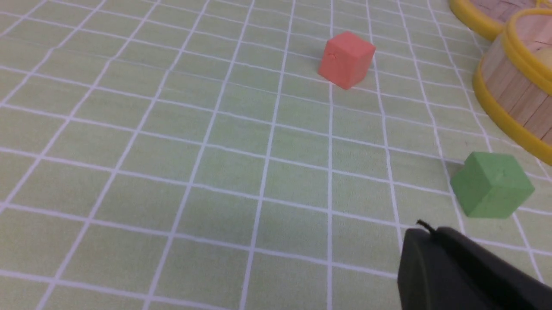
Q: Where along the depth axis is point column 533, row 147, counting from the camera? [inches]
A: 13.9 inches or so.
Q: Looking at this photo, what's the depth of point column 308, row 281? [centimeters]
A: Its depth is about 22.6 centimeters.
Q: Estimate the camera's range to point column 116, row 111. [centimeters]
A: I'd estimate 29.3 centimeters.
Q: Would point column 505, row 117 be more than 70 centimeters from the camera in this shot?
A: no
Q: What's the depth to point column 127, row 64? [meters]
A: Roughly 0.336 meters from the viewpoint.
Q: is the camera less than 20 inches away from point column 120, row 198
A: yes
